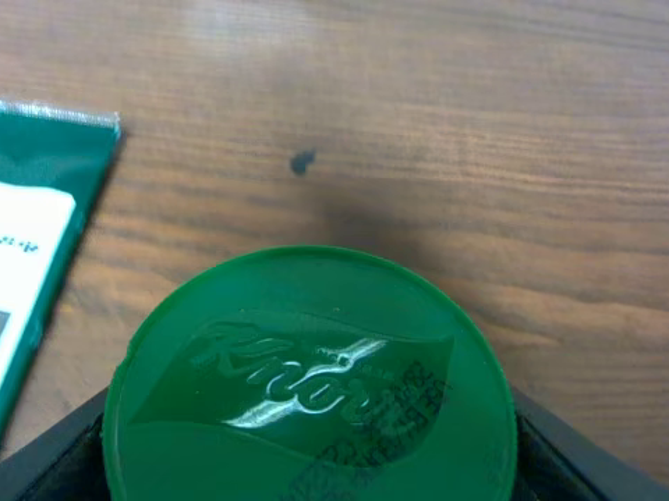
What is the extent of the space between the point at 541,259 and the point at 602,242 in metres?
0.035

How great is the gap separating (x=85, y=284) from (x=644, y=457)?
0.233 metres

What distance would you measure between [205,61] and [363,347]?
8.42 inches

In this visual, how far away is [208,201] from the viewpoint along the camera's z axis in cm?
20.4

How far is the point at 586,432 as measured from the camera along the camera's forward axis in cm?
18.6

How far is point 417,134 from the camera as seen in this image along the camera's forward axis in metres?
0.239

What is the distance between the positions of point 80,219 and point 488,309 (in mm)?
178

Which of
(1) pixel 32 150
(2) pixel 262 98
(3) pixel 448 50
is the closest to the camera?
(1) pixel 32 150

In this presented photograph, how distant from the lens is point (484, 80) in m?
0.263

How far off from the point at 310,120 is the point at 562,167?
0.438 ft

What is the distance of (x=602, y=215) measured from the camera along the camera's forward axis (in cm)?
23.3

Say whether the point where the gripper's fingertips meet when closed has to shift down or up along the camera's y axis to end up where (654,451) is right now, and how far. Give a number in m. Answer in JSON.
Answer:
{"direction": "down", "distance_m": 0.045}

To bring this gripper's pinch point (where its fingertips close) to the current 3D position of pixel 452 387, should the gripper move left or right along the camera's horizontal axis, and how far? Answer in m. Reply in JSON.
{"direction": "right", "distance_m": 0.027}

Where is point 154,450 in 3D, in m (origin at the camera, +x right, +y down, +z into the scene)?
(-0.027, 0.030, 0.066)

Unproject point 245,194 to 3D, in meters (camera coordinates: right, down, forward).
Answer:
(-0.041, -0.026, 0.208)

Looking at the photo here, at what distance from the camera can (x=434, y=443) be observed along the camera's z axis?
71mm

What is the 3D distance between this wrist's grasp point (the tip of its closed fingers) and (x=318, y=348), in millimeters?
25

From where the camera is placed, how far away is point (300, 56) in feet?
0.825

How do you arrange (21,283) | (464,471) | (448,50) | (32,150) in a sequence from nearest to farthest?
(464,471)
(21,283)
(32,150)
(448,50)

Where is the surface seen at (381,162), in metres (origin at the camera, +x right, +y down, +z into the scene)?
(0.023, -0.044, 0.228)

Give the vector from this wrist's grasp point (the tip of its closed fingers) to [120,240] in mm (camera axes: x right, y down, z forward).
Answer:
(-85, -39, 94)

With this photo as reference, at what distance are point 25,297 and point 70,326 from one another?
0.064ft

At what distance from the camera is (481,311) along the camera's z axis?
0.660 feet

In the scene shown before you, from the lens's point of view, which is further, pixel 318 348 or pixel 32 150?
pixel 32 150

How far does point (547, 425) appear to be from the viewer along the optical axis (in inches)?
2.81

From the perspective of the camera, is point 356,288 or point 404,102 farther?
point 404,102

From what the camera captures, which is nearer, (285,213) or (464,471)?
(464,471)
